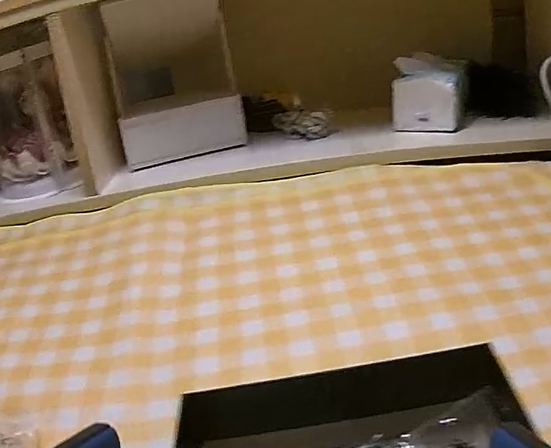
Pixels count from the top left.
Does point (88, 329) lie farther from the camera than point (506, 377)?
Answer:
yep
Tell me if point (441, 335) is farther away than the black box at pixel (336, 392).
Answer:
yep
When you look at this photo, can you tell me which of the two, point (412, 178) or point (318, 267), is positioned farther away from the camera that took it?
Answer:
Point (412, 178) lies farther out.
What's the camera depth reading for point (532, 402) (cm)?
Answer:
It's roughly 36.5 centimetres from the lens.
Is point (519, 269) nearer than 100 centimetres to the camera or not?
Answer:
yep
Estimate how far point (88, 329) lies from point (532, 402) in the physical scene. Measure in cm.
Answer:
~39.7 centimetres
